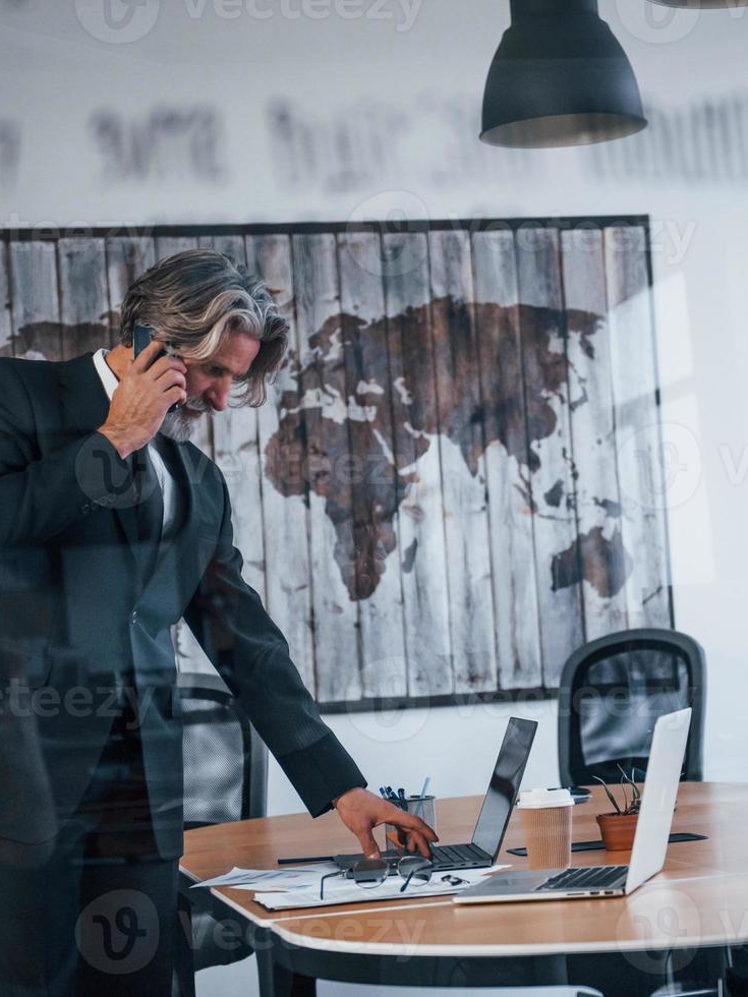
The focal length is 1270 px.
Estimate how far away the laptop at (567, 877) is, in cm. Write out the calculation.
Edges: (462, 904), (689, 708)
Physical size ≈ 40.4 cm
Size in pixels = √((689 − 462)² + (904 − 708)²) = 300 px
Distance from the camera = focal length × physical size ÷ size in pixels = 1270 × 40.4 ÷ 300 = 171.0 cm
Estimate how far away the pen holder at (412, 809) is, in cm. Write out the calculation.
Edges: (417, 794), (418, 854)
Physical size ≈ 10.1 cm
Size in pixels = √((418 − 417)² + (854 − 794)²) = 60 px
Distance from the camera = focal length × physical size ÷ size in pixels = 1270 × 10.1 ÷ 60 = 213.8 cm
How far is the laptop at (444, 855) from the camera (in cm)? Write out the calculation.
Edges: (351, 871), (537, 722)
Physical size ≈ 38.7 cm
Size in pixels = √((537 − 351)² + (871 − 722)²) = 238 px
Distance from the camera = focal length × physical size ÷ size in pixels = 1270 × 38.7 ÷ 238 = 206.5 cm
